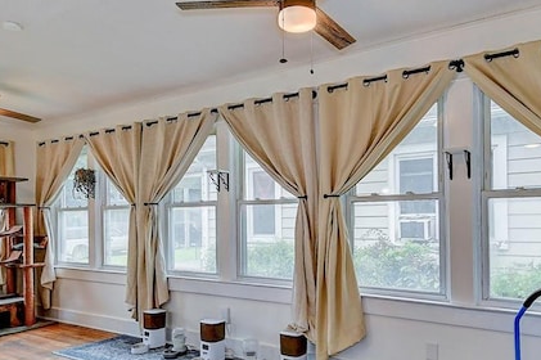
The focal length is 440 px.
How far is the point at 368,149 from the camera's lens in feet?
11.2

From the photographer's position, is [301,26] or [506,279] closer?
[301,26]

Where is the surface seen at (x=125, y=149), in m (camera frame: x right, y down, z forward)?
(-1.64, -0.33, 5.16)

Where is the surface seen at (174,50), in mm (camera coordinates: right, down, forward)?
(-764, -1022, 3665)

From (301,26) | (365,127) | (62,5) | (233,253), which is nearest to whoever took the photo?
(301,26)

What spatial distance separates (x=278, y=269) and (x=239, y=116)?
58.7 inches

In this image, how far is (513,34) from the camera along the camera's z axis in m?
2.98

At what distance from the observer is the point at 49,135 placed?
6194mm

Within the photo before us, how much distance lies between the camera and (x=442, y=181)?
128 inches

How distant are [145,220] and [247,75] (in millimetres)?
1930

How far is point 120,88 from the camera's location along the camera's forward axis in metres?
4.66

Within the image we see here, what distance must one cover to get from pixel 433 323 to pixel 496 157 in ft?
4.15

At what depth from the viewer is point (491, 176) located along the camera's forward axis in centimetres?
307

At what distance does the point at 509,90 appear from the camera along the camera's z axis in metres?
2.90

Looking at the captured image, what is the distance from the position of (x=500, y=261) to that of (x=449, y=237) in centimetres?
37

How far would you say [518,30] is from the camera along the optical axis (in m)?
2.96

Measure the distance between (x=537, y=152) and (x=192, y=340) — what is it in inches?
141

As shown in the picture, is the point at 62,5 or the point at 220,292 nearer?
the point at 62,5

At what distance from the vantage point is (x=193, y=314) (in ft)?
15.1

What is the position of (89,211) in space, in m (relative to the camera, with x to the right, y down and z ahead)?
(-2.29, 0.41, 5.71)

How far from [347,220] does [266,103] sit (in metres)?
1.31

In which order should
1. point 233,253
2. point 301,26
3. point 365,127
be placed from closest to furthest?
point 301,26 → point 365,127 → point 233,253
